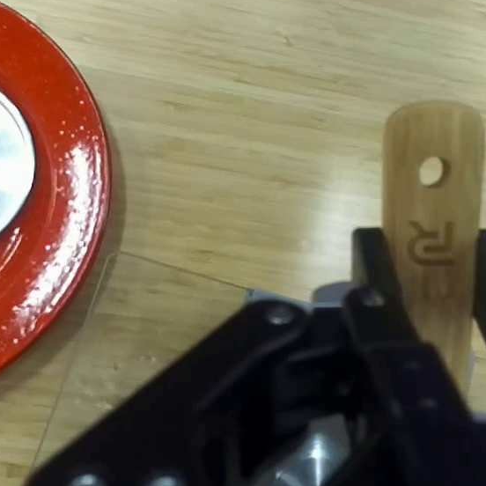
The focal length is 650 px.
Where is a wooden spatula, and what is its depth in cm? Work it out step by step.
Pixel: (433, 131)
Edge pixels: (387, 240), (475, 246)
Apparent span = √((475 − 387)² + (246 − 240)²) = 88 px
Actual span ≈ 2.2 cm
Distance = focal length × actual span / apparent span = 650 × 2.2 / 88 = 16.3 cm
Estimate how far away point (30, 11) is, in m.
0.417
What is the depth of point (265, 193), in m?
0.423
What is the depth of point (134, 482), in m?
0.081
